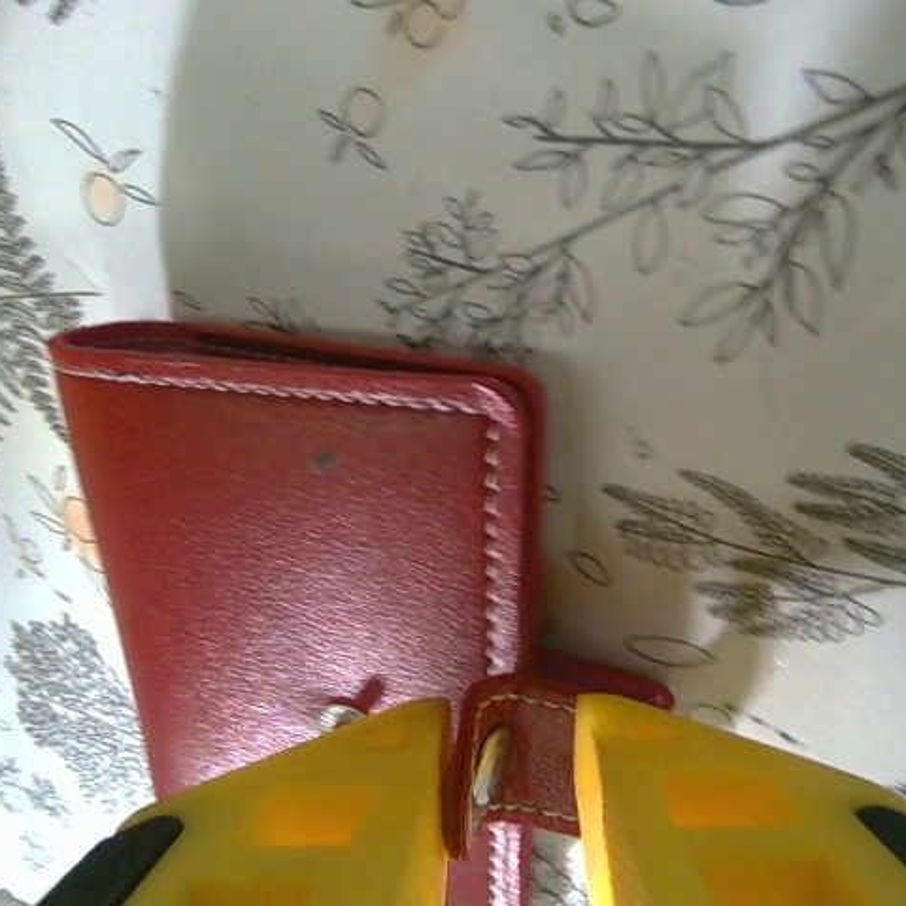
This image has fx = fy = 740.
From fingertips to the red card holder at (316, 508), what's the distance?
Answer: 0.038 m.
